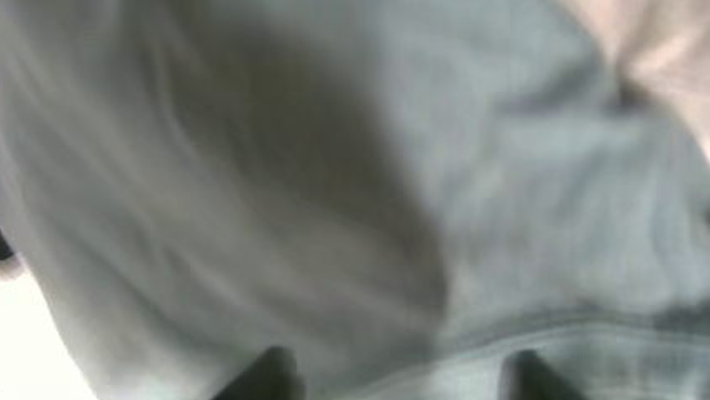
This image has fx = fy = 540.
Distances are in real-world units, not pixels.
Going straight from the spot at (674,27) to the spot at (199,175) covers 15.6 cm.
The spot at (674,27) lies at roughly 15.4 cm from the camera.
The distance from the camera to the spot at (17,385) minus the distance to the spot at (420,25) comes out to 3.9 cm.
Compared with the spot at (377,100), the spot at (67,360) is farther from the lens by 2.8 cm.
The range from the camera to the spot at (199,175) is 18.1 cm.
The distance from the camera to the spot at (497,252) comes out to 16.2 cm.
